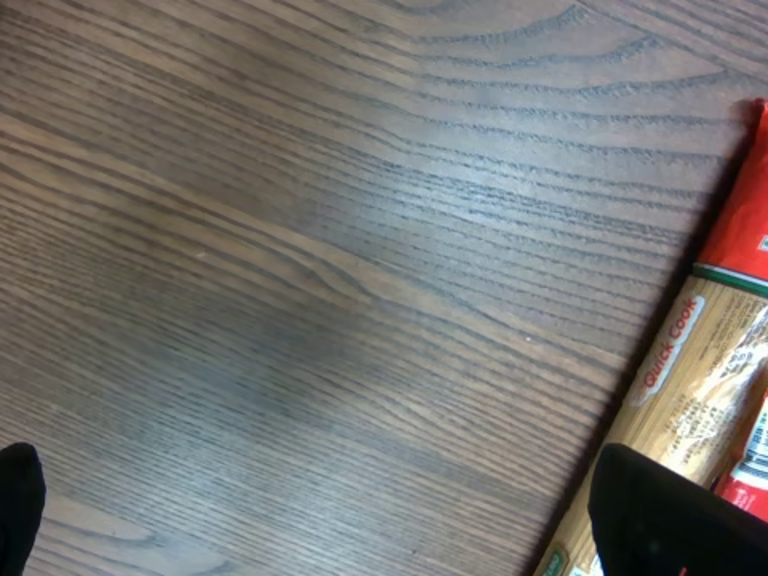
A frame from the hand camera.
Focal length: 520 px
Were the photo printed and hung upside down on a wall, which of the red packet at (767, 485) or the package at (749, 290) would be seen nearer the floor?
A: the package B: the red packet
A
In standard image coordinates, where y grows downward, which of the package or the red packet at (767, 485) has the larger y value?
A: the red packet B: the package
A
With a left-right mirroring error, which side of the gripper would the red packet at (767, 485) show up on in the camera image, left or right?
A: left B: right
A
